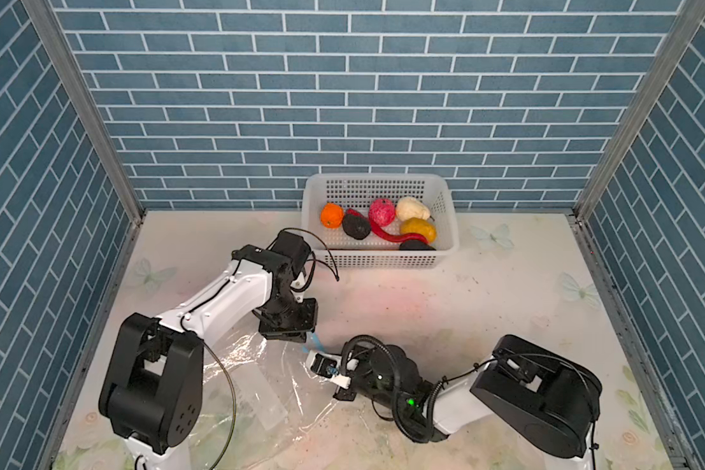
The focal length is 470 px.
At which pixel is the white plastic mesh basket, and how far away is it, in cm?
(331, 247), 116.3 cm
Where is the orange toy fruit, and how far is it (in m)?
(331, 215), 1.160 m
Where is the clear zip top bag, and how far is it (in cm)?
(265, 394), 91.0 cm
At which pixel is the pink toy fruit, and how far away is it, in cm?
(382, 211), 115.8 cm
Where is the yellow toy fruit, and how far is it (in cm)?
(410, 225), 113.4 cm
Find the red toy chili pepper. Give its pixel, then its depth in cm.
(394, 238), 114.9 cm
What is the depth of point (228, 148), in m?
1.116
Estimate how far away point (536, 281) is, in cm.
111.7
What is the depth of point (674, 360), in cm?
93.8
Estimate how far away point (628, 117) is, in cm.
104.9
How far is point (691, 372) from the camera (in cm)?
89.8
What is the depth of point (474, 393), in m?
0.559
